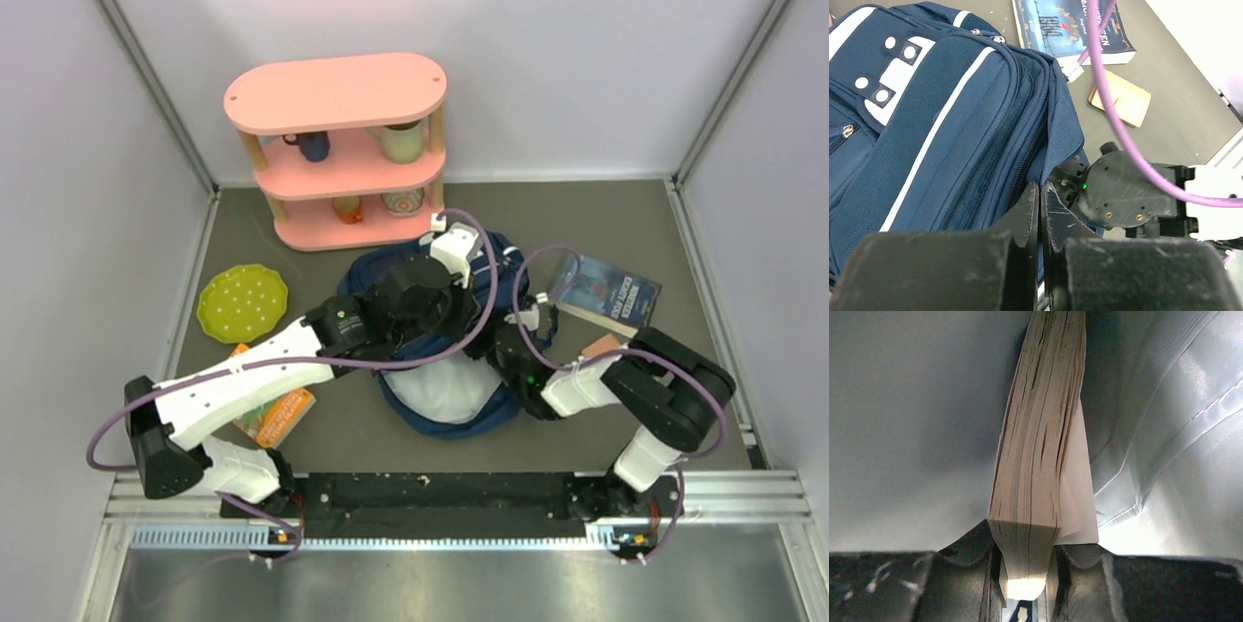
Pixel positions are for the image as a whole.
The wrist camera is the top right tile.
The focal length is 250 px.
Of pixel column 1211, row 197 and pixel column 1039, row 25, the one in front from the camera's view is pixel column 1211, row 197.
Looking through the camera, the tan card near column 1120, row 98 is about 46.5cm away.
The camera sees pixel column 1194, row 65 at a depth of 54.4cm.
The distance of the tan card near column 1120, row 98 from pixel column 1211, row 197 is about 30.9cm.
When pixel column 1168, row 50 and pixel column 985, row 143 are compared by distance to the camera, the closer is pixel column 985, row 143.
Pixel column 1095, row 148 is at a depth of 45.2cm.
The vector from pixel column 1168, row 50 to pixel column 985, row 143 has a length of 53.1cm.
